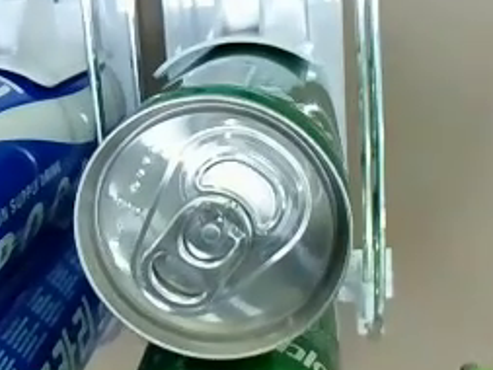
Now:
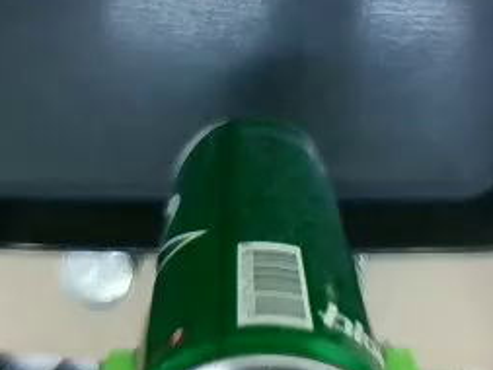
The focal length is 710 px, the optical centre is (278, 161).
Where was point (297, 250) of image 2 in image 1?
moved
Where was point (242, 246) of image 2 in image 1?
moved
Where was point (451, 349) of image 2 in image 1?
out of view
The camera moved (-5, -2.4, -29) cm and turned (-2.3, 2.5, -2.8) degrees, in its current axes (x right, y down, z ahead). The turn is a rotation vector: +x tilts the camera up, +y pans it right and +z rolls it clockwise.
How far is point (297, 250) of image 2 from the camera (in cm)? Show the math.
Match in image 1: it moved, so can't triangulate
Estimated depth ~ 13.6 cm
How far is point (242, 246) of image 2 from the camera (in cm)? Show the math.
Match in image 1: it moved, so can't triangulate
Estimated depth ~ 13.5 cm
